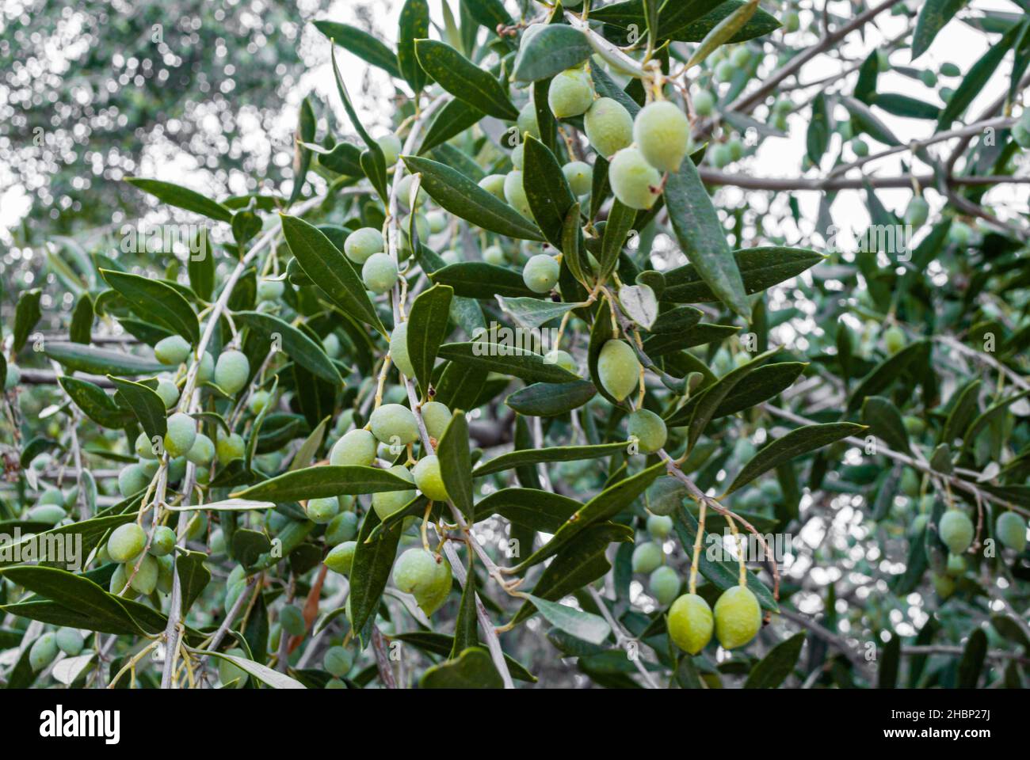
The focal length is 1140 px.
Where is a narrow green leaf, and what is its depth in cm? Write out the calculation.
Position in the image: (323, 483)
Opposite edges: (233, 493), (410, 483)
Apparent size = sqrt((410 - 233)**2 + (493 - 483)**2) = 177 px
Physical size ~ 5.7 cm
Distance = focal length * physical size / apparent size = 1140 * 5.7 / 177 = 36.7 cm
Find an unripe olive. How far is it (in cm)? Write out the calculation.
Position in the image: (662, 135)
Opposite edges: (656, 101), (669, 171)
Apparent size = sqrt((669 - 656)**2 + (171 - 101)**2) = 71 px
Physical size ~ 2.0 cm
Distance = focal length * physical size / apparent size = 1140 * 2.0 / 71 = 32.1 cm
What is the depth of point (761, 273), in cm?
41.0
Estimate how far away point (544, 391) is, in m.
0.424
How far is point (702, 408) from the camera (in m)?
0.426
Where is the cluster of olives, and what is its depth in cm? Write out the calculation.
Position in the image: (134, 556)
Opposite edges: (120, 526), (162, 592)
Apparent size = sqrt((162 - 120)**2 + (592 - 526)**2) = 78 px
Physical size ~ 3.1 cm
Distance = focal length * physical size / apparent size = 1140 * 3.1 / 78 = 45.3 cm
